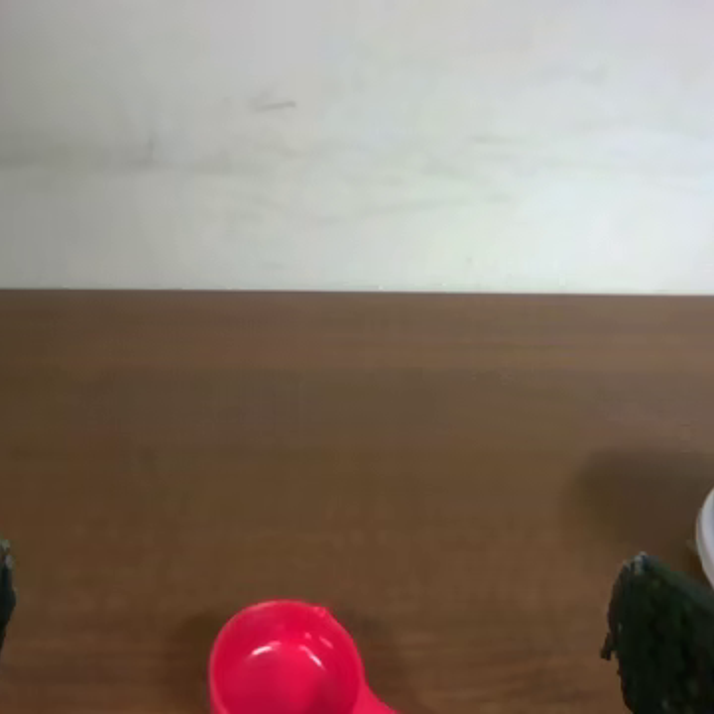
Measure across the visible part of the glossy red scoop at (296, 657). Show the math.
True size ~ 5.8 cm
Edge pixels: (211, 657), (359, 657)
Size in pixels = 359 - 211 = 148 px
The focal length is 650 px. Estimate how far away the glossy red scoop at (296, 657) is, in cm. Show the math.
Distance = focal length * true size / size in pixels = 650 * 5.8 / 148 = 25.5 cm
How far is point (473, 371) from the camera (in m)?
0.50
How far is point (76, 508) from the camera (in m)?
0.36
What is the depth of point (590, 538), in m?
0.35
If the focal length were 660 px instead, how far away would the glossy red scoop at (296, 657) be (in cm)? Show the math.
Distance = focal length * true size / size in pixels = 660 * 5.8 / 148 = 25.9 cm
